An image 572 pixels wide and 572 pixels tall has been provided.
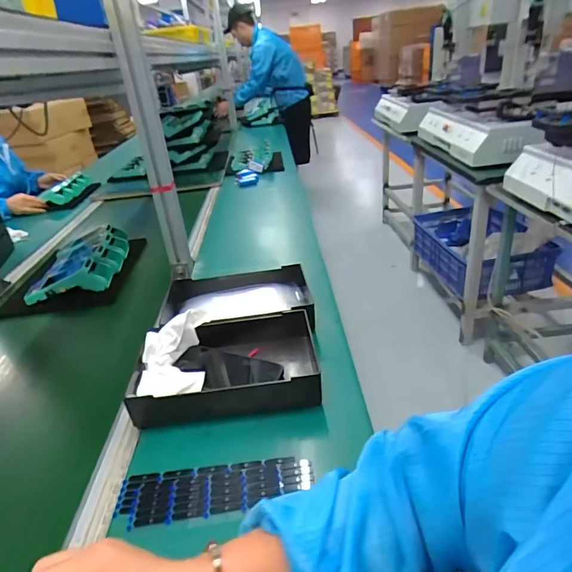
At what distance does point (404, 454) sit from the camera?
1.040 ft

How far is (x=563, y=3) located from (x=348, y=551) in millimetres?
2130

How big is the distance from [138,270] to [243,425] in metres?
0.570

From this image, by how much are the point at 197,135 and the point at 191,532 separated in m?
1.710

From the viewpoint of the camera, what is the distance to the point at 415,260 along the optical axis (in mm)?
2313

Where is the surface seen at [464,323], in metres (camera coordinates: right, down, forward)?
(0.728, 0.152, 1.710)

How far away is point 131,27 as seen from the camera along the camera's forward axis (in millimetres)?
699

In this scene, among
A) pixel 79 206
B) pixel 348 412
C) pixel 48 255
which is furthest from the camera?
pixel 79 206

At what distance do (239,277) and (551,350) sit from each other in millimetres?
1421

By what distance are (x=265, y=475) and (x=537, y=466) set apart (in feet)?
1.087

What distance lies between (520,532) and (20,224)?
73.77 inches

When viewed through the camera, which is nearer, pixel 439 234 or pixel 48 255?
pixel 48 255

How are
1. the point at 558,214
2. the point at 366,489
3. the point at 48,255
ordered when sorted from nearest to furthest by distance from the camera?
the point at 366,489, the point at 558,214, the point at 48,255

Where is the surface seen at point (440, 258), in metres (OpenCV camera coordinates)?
(0.695, -0.125, 1.886)

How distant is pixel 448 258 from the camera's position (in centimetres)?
181.7

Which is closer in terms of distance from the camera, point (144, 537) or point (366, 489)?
point (366, 489)

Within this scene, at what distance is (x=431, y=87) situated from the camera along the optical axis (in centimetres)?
228.3

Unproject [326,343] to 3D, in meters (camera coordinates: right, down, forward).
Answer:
(0.068, 0.096, 0.702)

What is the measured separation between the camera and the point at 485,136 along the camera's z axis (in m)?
1.490

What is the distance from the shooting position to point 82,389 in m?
0.774

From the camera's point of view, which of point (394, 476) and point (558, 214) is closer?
point (394, 476)

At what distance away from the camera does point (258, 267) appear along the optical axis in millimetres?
2118

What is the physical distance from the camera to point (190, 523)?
43.9 centimetres
